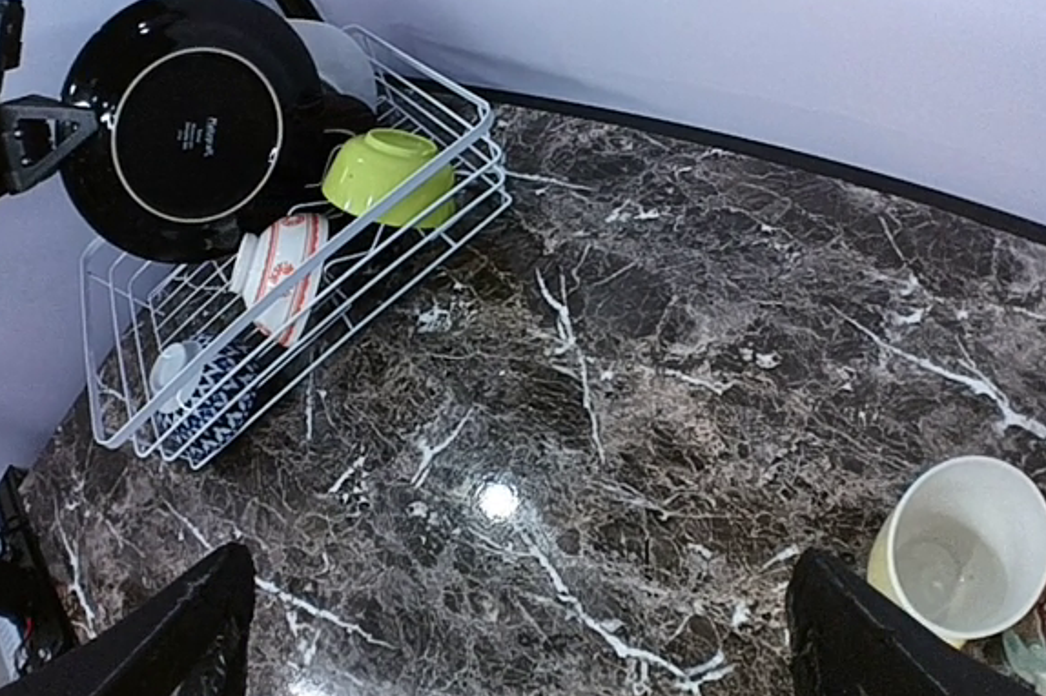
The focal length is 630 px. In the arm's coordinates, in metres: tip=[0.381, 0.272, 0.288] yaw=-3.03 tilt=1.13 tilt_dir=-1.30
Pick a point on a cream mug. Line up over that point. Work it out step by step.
Cream mug: at (964, 549)
Spot straight below the gripper: (680, 654)
Gap right in the picture ~ 0.164 m
Gap up in the picture ~ 0.024 m
Picture right, in the arm's axes = (cos(yaw), sin(yaw)) = (cos(-3.03), sin(-3.03)) = (-0.994, -0.111)
Picture up, in the arm's axes = (-sin(yaw), cos(yaw)) = (0.111, -0.994)
Move = gap right * picture right + gap up * picture up = 0.164 * (-0.994, -0.111) + 0.024 * (0.111, -0.994) = (-0.160, -0.042) m
Goal = tip + move = (0.381, 0.272) + (-0.160, -0.042) = (0.221, 0.230) m
Distance to move = sqrt((-0.160)**2 + (-0.042)**2) = 0.165 m
Lined up before the move (within 0.02 m)? 0.165 >= 0.02, so no
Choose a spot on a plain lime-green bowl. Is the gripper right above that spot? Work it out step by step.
Plain lime-green bowl: at (378, 161)
Spot straight below the gripper: (680, 654)
Gap right in the picture ~ -0.165 m
Gap up in the picture ~ 0.331 m
Picture right, in the arm's axes = (cos(yaw), sin(yaw)) = (cos(-3.03), sin(-3.03)) = (-0.994, -0.111)
Picture up, in the arm's axes = (-sin(yaw), cos(yaw)) = (0.111, -0.994)
Move = gap right * picture right + gap up * picture up = -0.165 * (-0.994, -0.111) + 0.331 * (0.111, -0.994) = (0.201, -0.311) m
Goal = tip + move = (0.381, 0.272) + (0.201, -0.311) = (0.582, -0.039) m
Distance to move = sqrt(0.201**2 + (-0.311)**2) = 0.370 m
Lined up (within 0.02 m)? 0.370 >= 0.02, so no
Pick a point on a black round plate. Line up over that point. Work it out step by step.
Black round plate: at (199, 82)
Spot straight below the gripper: (680, 654)
Gap right in the picture ~ -0.254 m
Gap up in the picture ~ 0.333 m
Picture right, in the arm's axes = (cos(yaw), sin(yaw)) = (cos(-3.03), sin(-3.03)) = (-0.994, -0.111)
Picture up, in the arm's axes = (-sin(yaw), cos(yaw)) = (0.111, -0.994)
Move = gap right * picture right + gap up * picture up = -0.254 * (-0.994, -0.111) + 0.333 * (0.111, -0.994) = (0.289, -0.303) m
Goal = tip + move = (0.381, 0.272) + (0.289, -0.303) = (0.670, -0.031) m
Distance to move = sqrt(0.289**2 + (-0.303)**2) = 0.419 m
Lined up before the move (within 0.02 m)? 0.419 >= 0.02, so no
